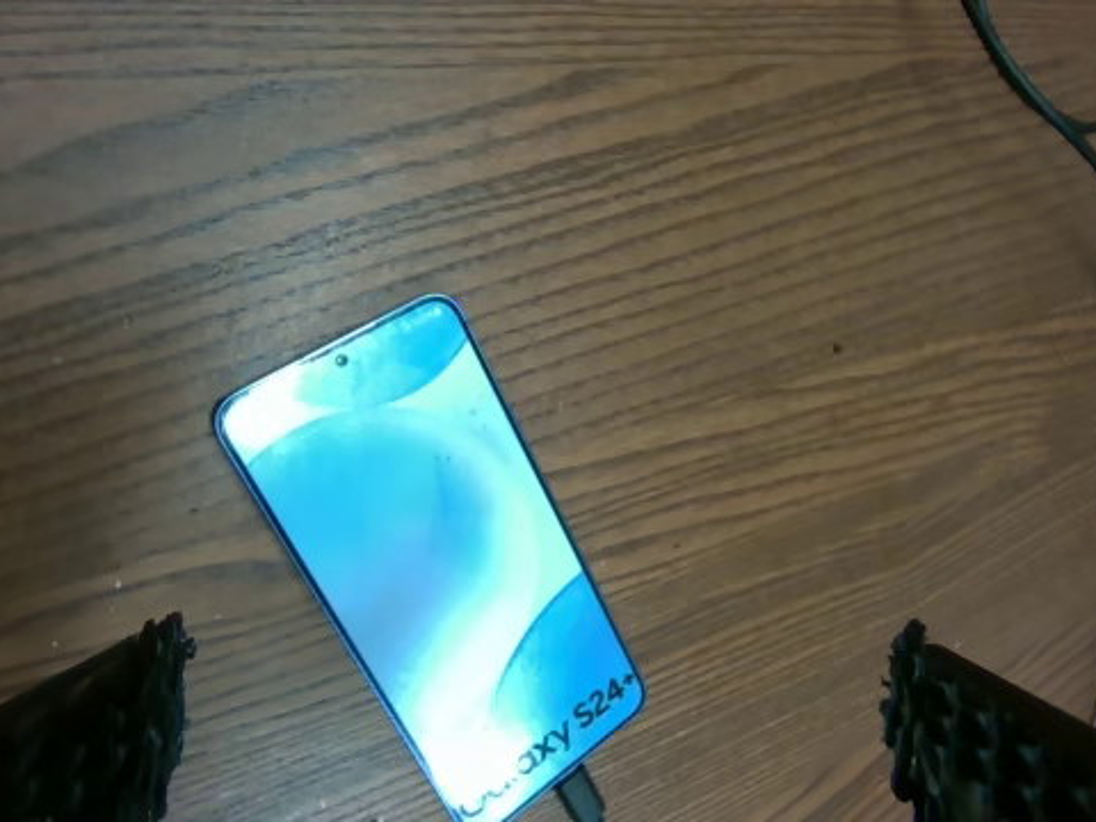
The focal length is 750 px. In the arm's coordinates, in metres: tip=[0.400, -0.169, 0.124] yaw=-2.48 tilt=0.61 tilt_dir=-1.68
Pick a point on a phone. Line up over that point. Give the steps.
Phone: pixel (371, 434)
Spot straight below the gripper: (340, 518)
Offset right in the image ≈ 0.008 m
Offset up in the image ≈ 0.024 m
Image right, in the arm's axes = (cos(yaw), sin(yaw)) = (cos(-2.48), sin(-2.48)) = (-0.789, -0.614)
Image up, in the arm's axes = (-sin(yaw), cos(yaw)) = (0.614, -0.789)
Move = offset right × image right + offset up × image up = 0.008 × (-0.789, -0.614) + 0.024 × (0.614, -0.789) = (0.008, -0.024) m
New position = tip + move = (0.400, -0.169) + (0.008, -0.024) = (0.408, -0.193) m
Length of the move = √(0.008² + (-0.024)²) = 0.025 m
Lined up already (within 0.02 m)? 0.025 ≥ 0.02, so no
